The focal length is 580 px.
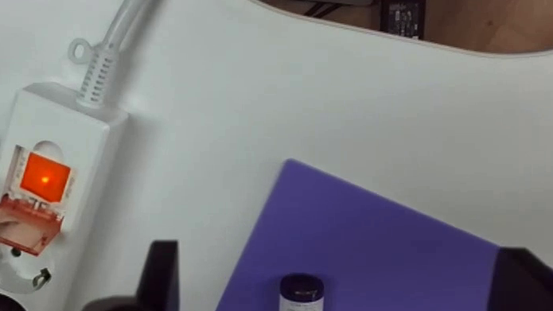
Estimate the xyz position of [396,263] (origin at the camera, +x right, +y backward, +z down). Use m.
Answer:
(0.066, -0.328, 0.061)

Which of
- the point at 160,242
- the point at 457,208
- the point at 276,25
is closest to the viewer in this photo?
the point at 160,242

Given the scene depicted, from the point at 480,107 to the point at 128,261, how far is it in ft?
0.686

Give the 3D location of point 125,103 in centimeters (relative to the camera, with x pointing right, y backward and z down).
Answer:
(-8.1, -30.9, -2.8)

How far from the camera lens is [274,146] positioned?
12.43 inches

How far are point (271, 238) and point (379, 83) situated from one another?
0.331ft

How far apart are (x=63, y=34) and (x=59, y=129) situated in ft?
0.195

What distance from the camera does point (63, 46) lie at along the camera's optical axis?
303 mm

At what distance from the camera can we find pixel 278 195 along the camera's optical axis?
0.320m

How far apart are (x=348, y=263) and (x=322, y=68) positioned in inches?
4.29

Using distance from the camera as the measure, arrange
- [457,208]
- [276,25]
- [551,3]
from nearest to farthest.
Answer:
[276,25]
[457,208]
[551,3]

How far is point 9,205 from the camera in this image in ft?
0.916

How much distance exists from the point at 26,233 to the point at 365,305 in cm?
18.8

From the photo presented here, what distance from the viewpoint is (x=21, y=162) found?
27.6cm

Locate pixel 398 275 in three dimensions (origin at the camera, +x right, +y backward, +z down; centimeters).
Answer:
(6.8, -33.0, 6.8)

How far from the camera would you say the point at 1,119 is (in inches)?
12.23

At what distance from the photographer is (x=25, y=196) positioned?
281 mm

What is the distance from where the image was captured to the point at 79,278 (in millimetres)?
332

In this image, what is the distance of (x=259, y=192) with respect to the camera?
32.1cm

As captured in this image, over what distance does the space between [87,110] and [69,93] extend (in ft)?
0.081

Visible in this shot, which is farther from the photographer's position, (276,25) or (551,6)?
(551,6)
